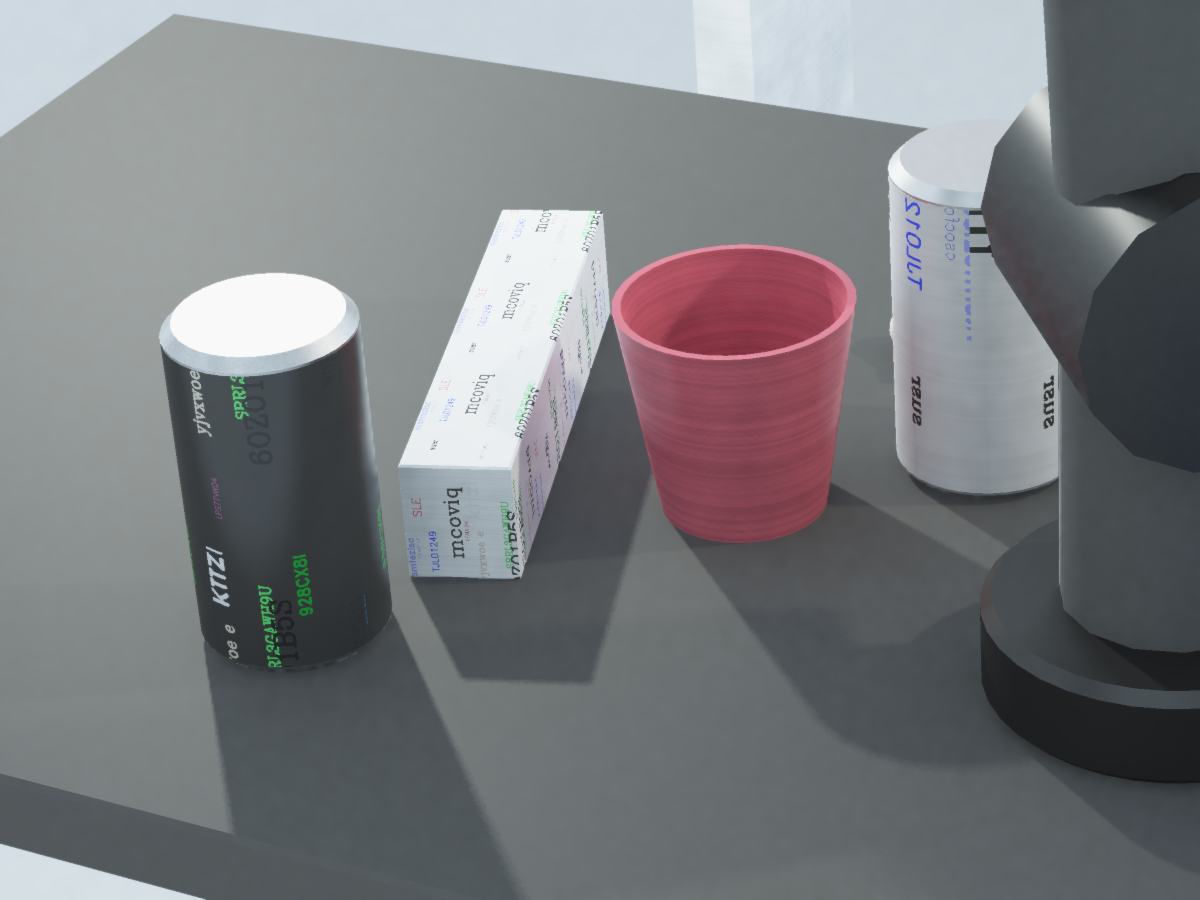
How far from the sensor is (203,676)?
1257 mm

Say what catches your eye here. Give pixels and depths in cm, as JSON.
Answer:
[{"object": "box", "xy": [505, 397], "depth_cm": 131.6}]

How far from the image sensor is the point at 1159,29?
41.73 inches

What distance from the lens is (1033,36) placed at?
374.9 centimetres

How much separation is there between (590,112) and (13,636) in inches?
17.63

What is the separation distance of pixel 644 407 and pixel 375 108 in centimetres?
39.4

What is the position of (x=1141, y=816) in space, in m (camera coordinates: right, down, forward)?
(0.168, 0.114, 1.152)

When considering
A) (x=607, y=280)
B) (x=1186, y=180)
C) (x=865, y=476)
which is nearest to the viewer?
(x=1186, y=180)

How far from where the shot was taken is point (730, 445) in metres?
1.280

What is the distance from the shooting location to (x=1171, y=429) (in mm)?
1106

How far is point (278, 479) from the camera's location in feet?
3.978

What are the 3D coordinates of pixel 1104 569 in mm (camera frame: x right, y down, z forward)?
(158, 37, 1164)

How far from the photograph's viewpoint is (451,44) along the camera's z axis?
3.829 meters

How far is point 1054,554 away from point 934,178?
0.142 metres

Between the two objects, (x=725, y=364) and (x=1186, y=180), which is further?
(x=725, y=364)

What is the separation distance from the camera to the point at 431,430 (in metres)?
1.299

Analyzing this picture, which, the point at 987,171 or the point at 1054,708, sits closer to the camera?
the point at 1054,708

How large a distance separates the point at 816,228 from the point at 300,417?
37.1 centimetres
